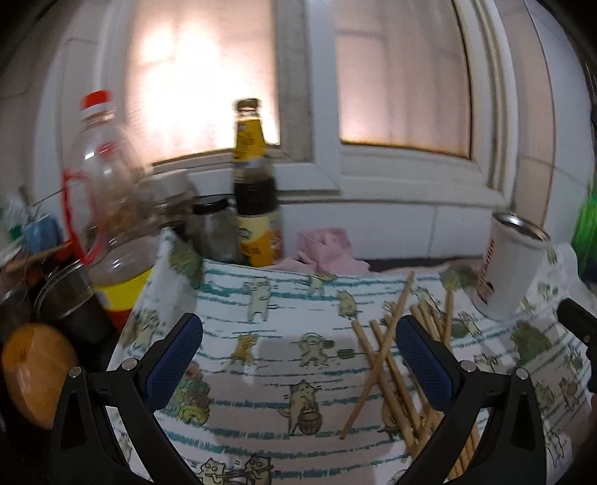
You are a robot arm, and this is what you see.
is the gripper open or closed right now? The gripper is open.
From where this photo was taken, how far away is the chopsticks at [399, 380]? 162 mm.
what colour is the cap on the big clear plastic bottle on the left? The cap is red.
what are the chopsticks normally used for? They're normally used for picking up food when eating or cooking.
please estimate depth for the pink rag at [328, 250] 305 mm.
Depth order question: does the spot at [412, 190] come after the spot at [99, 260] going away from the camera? Yes.
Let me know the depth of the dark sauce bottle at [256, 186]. 265 mm.
